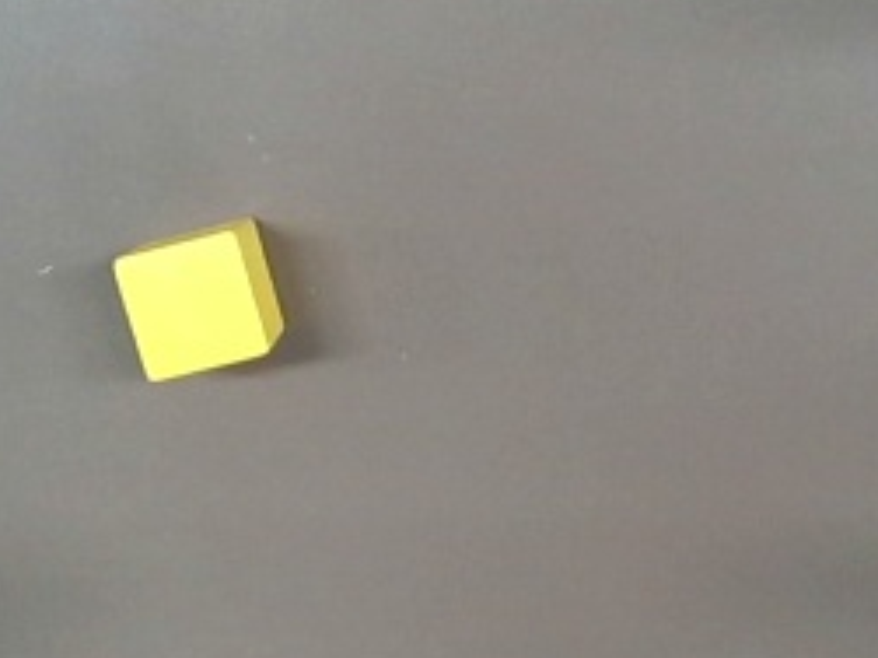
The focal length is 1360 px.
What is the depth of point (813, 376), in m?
0.567
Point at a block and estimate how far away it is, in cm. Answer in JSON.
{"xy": [197, 299], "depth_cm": 51.4}
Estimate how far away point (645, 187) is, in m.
0.550
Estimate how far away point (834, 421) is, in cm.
57.2
